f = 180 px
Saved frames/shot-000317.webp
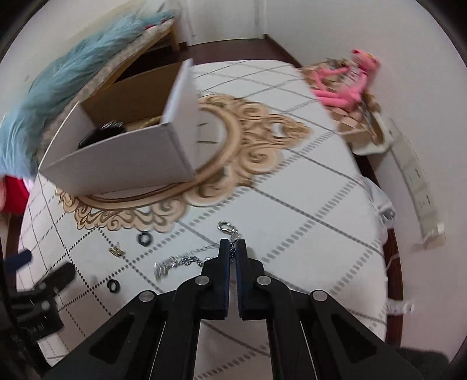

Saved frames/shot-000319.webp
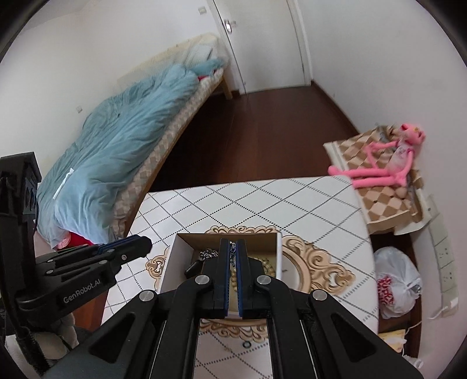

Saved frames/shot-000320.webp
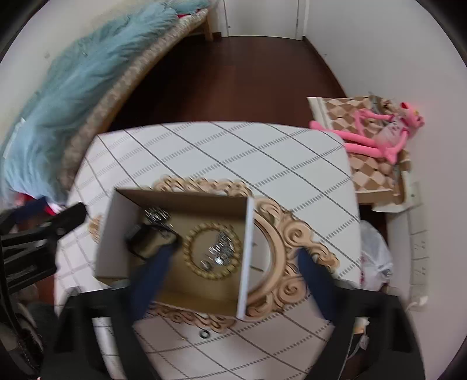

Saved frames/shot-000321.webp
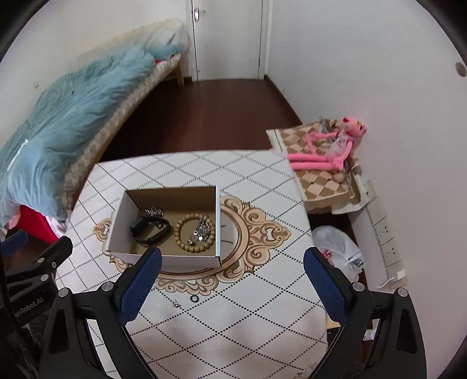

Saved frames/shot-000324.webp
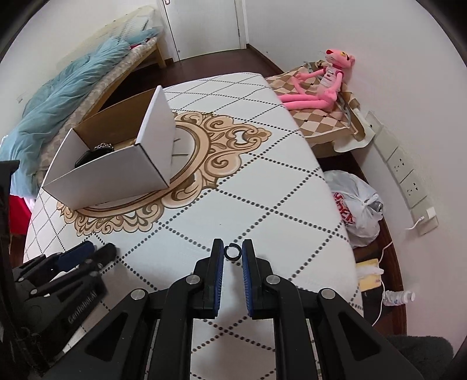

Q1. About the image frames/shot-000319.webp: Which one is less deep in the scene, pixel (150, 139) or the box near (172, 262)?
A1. The box near (172, 262).

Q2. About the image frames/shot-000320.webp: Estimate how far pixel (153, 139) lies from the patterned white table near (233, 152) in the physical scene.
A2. 6.4in.

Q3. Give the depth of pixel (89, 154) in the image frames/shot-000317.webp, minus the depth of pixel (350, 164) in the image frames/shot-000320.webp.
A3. -15.7in.

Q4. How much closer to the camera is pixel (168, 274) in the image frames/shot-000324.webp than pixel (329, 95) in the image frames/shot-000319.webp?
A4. 48.1in.

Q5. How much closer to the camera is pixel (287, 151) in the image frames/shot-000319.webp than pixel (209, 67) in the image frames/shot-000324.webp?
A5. 11.2in.

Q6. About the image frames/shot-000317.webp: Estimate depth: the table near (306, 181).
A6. 6.1in.

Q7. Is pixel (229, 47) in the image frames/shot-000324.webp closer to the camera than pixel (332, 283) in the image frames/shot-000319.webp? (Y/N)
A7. N.

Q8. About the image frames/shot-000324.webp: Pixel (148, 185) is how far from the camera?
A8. 7.1in.

